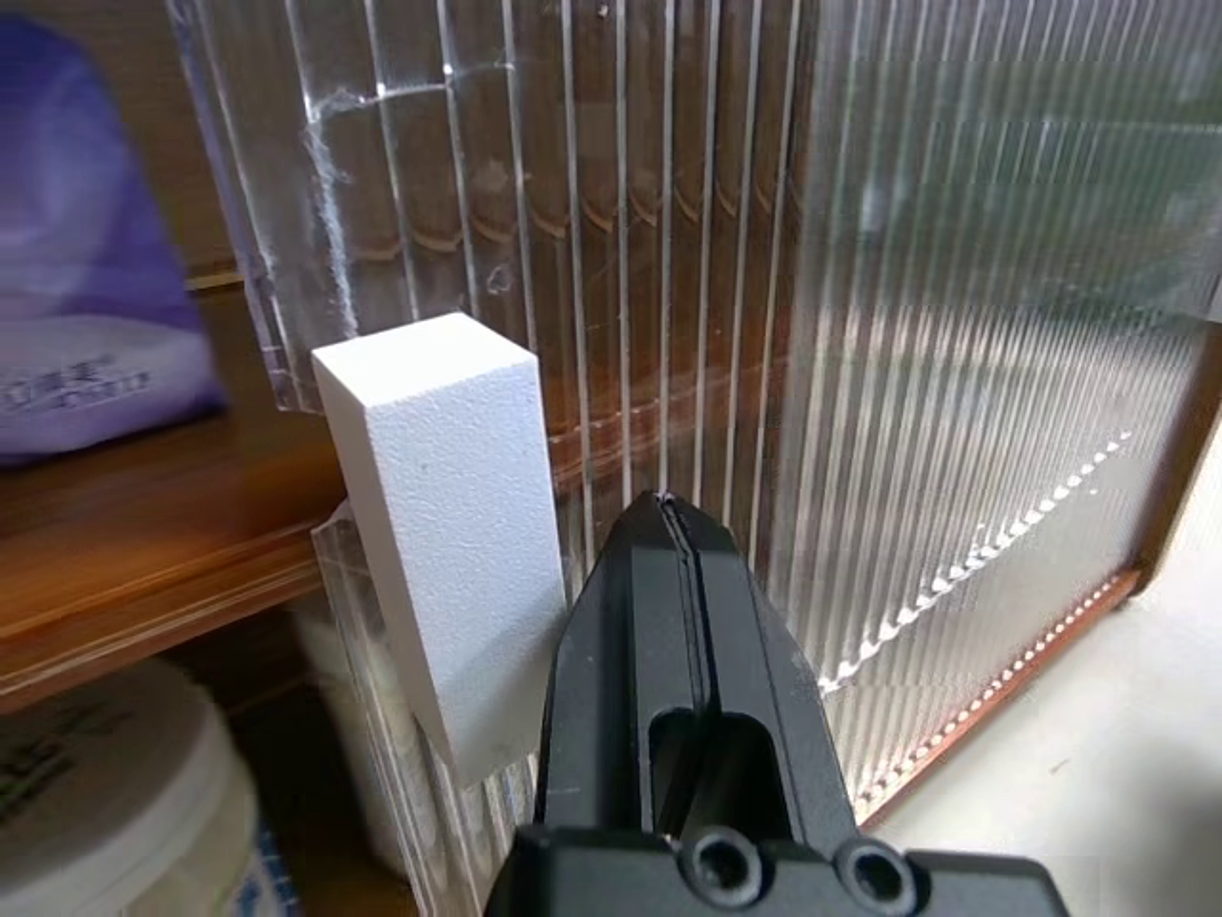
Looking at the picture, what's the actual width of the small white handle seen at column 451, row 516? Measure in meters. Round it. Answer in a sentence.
The small white handle seen at column 451, row 516 is approximately 0.02m in width.
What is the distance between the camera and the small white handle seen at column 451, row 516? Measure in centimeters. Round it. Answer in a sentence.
The small white handle seen at column 451, row 516 is at a depth of 8cm.
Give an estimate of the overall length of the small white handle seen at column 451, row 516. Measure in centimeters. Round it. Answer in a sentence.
Judging from the image, the small white handle seen at column 451, row 516 is about 6cm long.
